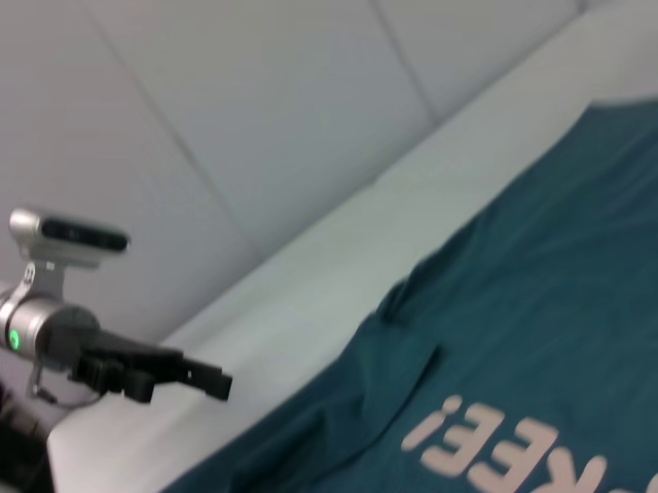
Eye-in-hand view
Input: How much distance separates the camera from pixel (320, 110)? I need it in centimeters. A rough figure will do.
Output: 101
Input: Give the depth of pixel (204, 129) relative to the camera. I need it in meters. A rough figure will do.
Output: 0.94
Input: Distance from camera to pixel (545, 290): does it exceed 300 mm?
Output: Yep
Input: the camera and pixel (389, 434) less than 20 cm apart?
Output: Nope
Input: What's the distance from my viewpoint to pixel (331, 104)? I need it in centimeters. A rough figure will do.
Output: 101
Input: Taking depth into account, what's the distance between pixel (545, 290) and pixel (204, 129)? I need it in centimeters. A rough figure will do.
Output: 62
